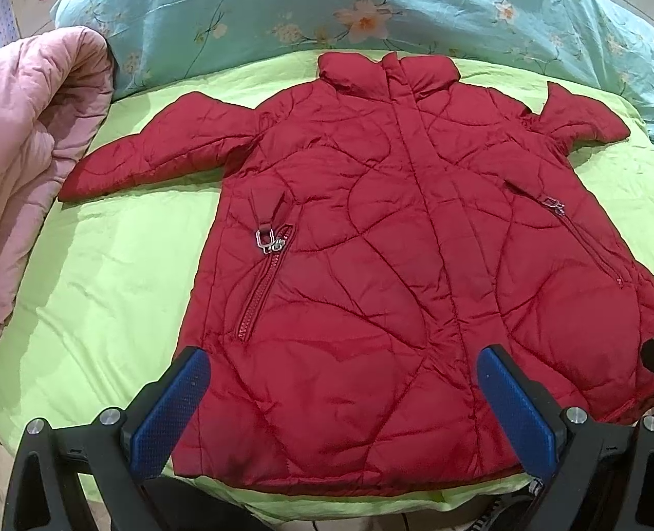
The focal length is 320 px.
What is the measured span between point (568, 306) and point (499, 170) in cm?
20.2

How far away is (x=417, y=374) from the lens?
23.2 cm

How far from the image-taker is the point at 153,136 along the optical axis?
1.317ft

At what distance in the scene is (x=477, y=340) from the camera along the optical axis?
0.781 feet

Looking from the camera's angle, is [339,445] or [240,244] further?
[240,244]

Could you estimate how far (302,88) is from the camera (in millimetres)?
479

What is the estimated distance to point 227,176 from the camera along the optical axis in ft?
1.26

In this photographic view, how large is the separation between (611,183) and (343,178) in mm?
450

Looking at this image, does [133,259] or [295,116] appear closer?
[133,259]

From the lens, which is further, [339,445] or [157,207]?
[157,207]

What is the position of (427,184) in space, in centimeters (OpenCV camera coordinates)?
(11.6, -9.5, 35.0)

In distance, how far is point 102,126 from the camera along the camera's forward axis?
0.52 metres

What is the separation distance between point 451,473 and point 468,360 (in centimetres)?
9.3

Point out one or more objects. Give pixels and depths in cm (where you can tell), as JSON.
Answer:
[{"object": "pink quilt", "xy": [5, 166]}, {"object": "red quilted coat", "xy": [389, 248], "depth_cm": 30.0}, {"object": "blue floral duvet", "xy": [359, 7], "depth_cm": 44.7}, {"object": "lime-green sheet", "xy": [103, 289], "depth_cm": 32.5}]

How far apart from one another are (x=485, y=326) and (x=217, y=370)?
22.0 centimetres

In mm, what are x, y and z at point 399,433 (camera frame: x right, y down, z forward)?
(51, 123, 206)

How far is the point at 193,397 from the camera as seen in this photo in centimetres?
9.6

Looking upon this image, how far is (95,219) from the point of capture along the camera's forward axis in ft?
1.29
